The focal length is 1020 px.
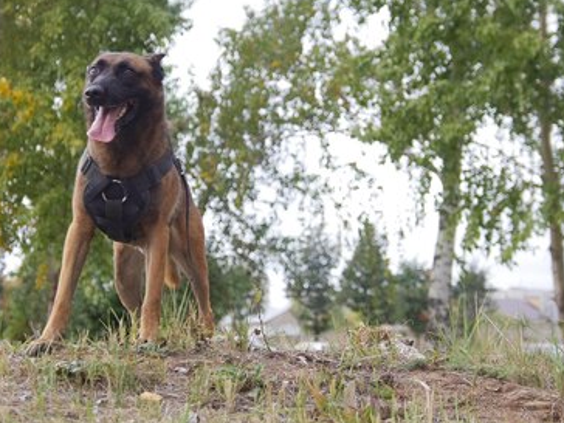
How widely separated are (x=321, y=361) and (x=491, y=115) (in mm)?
12904

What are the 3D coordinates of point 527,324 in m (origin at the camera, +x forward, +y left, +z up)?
(7.42, -1.77, -0.81)

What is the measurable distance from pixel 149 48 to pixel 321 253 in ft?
52.1

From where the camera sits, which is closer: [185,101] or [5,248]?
[5,248]

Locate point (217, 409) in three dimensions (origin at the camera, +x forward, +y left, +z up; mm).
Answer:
(5127, 323, -994)

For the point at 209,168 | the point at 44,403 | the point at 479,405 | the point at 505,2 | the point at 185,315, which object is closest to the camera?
the point at 44,403

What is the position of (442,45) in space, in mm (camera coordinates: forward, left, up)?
(18623, -2920, 3022)

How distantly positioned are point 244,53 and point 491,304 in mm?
16004

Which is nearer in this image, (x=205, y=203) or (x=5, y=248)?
(x=5, y=248)

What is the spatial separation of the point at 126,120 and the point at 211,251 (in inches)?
824

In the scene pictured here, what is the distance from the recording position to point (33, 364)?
5618mm

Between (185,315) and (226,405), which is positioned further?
(185,315)

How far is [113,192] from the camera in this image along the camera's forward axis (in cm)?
647

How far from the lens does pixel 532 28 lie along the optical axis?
17633 millimetres

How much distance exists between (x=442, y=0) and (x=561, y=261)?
520cm

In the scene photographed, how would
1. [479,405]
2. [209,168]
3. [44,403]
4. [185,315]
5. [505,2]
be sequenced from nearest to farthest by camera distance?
[44,403] → [479,405] → [185,315] → [505,2] → [209,168]

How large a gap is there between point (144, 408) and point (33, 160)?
13159mm

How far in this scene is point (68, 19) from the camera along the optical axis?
18.7 meters

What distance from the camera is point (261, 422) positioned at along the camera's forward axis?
471 centimetres

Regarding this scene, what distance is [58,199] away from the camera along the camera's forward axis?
56.7ft

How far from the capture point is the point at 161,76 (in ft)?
21.5

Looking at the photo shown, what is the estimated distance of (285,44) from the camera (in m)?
23.8

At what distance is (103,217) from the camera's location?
6.49 meters
